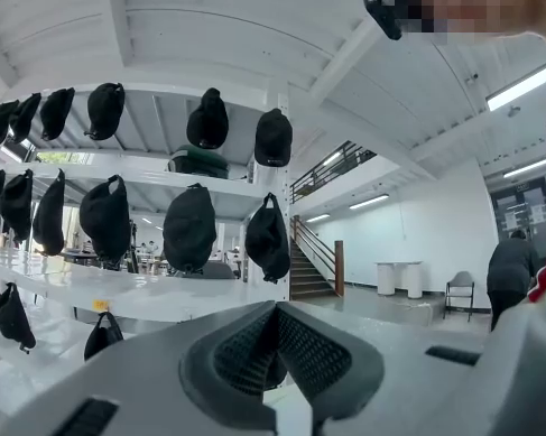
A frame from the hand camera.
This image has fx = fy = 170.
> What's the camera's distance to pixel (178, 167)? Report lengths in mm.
653 mm
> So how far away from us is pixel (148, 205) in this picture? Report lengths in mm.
809 mm
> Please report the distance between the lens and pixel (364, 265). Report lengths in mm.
4144 mm
